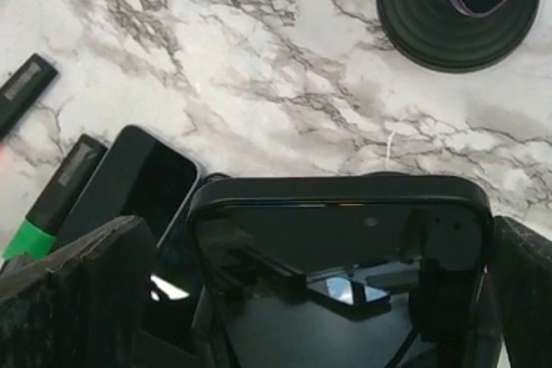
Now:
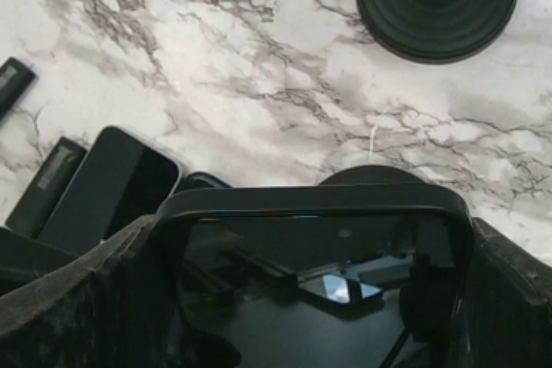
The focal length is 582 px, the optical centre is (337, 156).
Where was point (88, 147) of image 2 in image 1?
[108, 144]
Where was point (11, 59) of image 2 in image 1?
[34, 56]
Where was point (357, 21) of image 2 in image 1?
[377, 28]
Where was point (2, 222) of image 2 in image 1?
[22, 216]
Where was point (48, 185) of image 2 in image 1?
[68, 181]
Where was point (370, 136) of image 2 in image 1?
[387, 143]
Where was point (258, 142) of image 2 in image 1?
[276, 145]
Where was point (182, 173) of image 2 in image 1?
[201, 174]
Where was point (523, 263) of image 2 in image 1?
on the gripper
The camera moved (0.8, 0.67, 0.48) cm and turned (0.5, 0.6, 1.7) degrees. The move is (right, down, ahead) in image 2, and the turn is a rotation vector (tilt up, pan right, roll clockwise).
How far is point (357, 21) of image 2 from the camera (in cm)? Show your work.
Match in image 1: (377, 28)
Lens distortion: small
Corrected for the turn = (377, 28) rotated by (-0.5, -0.6, -1.7) degrees = (367, 32)
Shift in y = 32 − 21 = 11 px
Pixels from centre = 32 − 156 = -124 px
Depth = (focal length × move down − pixels from centre × move ahead) ÷ shift = (582 × 0.67 − (-124) × 0.48) ÷ 11 = (389.94 − (-59.52)) ÷ 11 = 449.46 ÷ 11 = 40.9 cm
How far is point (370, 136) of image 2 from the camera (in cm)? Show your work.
Match in image 1: (387, 143)
Lens distortion: small
Corrected for the turn = (387, 143) rotated by (-0.5, -0.6, -1.7) degrees = (381, 147)
Shift in x = 381 − 370 = 11 px
Pixels from centre = 381 − 337 = 44 px
Depth = (focal length × move right − pixels from centre × move ahead) ÷ shift = (582 × 0.8 − 44 × 0.48) ÷ 11 = (465.6 − 21.12) ÷ 11 = 444.48 ÷ 11 = 40.4 cm
